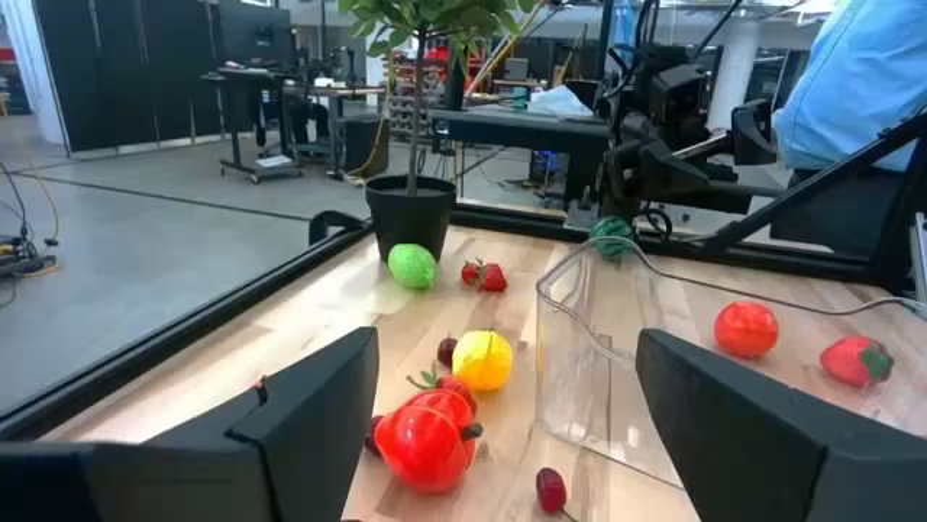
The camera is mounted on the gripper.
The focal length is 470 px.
### Before the grasp: does the yellow fruit at pixel (484, 350) fit within a 31 mm grip aperture? Write 1 for yes and 0 for no.
0

### Order the tomato at pixel (745, 324) and the yellow fruit at pixel (484, 350) by distance to the camera: which is closest?
yellow fruit

